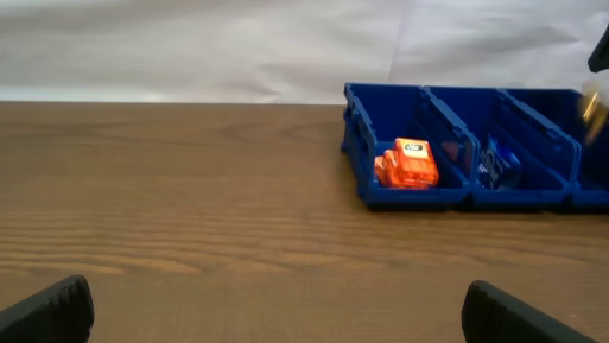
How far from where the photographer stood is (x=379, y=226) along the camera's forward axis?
38.7 centimetres

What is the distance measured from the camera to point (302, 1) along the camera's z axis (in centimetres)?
53.2

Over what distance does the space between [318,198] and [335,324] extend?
0.501 ft

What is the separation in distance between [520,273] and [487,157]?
0.495 ft

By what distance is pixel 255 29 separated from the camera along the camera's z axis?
54.7cm

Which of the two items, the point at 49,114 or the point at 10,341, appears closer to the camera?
the point at 10,341

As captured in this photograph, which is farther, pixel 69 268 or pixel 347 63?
pixel 347 63

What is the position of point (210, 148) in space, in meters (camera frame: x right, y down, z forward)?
(-0.121, -0.029, 0.485)

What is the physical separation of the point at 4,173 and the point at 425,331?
45.8 cm

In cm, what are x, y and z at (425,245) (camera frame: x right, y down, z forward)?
(11.1, 6.8, 37.0)

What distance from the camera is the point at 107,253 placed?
324 mm

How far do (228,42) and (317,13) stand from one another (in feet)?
0.44

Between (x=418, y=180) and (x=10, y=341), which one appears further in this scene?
(x=418, y=180)

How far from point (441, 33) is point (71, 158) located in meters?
0.54

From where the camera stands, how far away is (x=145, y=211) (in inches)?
14.71

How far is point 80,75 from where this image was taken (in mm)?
557

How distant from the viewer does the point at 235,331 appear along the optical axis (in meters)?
0.28

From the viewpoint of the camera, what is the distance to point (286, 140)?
1.701ft

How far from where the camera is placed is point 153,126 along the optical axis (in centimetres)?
52.7

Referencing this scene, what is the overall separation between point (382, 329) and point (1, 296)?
292 mm

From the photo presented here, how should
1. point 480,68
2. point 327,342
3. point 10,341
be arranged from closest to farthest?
point 10,341 → point 327,342 → point 480,68

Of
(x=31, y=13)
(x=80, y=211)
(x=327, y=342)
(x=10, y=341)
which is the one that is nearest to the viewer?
(x=10, y=341)

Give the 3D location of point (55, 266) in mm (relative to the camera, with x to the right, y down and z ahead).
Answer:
(-210, 80, 307)
